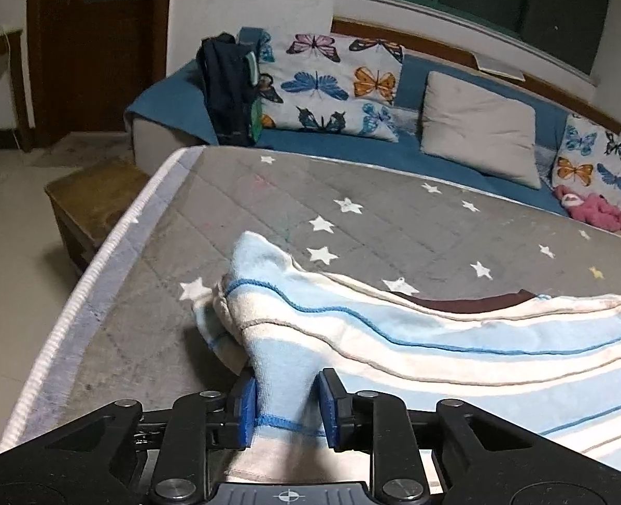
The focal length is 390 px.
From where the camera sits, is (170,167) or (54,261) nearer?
(170,167)

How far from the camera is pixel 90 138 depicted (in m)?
2.05

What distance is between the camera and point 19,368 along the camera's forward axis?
83.6 cm

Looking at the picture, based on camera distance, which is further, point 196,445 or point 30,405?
point 30,405

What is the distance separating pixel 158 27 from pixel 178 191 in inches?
67.84

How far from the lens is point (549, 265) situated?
38.3cm

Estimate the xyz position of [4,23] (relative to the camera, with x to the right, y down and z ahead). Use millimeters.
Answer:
(-1689, -1366, 1385)

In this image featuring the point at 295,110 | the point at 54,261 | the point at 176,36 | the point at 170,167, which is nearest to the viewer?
the point at 170,167

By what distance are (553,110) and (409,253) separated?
1.94m

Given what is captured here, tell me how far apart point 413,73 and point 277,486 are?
183.1 cm

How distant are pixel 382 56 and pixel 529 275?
1.43m

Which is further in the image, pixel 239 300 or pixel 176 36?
pixel 176 36

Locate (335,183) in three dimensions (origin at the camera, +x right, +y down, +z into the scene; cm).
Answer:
(2.8, -7.7, 43.2)

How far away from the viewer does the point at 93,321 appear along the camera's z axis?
0.23 m

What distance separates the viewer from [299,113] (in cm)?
145.4

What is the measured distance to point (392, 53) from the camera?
1.50 meters

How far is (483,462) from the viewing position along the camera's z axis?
63mm

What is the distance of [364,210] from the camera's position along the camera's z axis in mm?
396

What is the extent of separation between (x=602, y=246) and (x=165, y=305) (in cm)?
58.6

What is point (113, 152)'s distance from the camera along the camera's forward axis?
190.2 cm

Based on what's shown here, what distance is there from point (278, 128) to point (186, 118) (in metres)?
0.46

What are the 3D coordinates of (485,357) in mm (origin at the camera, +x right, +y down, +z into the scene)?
(119, 68, 237)

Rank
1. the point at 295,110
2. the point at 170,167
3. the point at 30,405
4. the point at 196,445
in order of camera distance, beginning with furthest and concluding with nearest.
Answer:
the point at 295,110
the point at 170,167
the point at 30,405
the point at 196,445
